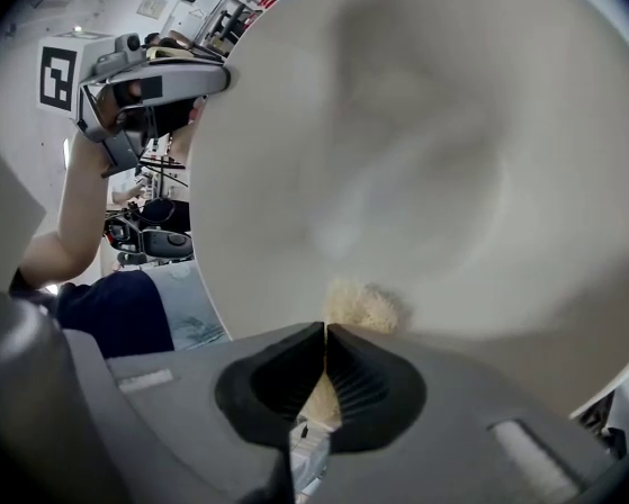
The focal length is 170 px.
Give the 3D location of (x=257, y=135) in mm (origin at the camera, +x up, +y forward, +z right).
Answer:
(110, 138, -56)

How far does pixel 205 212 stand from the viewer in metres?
0.147

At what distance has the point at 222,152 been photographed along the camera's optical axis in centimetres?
13.7

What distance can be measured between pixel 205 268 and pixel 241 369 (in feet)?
0.420

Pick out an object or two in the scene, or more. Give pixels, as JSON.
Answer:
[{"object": "pale yellow scrubber", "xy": [360, 305]}]

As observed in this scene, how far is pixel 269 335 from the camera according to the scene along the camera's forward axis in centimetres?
8.8

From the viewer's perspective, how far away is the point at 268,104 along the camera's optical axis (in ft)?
0.412

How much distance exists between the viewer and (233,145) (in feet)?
0.449

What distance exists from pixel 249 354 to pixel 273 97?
19.8 cm

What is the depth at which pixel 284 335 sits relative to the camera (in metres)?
0.090

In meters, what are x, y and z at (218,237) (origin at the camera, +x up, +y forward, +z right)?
(0.013, 0.155, -0.094)

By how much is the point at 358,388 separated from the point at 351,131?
0.592ft

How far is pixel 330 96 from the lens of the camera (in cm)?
11.9

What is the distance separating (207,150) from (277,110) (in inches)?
3.01

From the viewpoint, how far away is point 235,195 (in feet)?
0.501
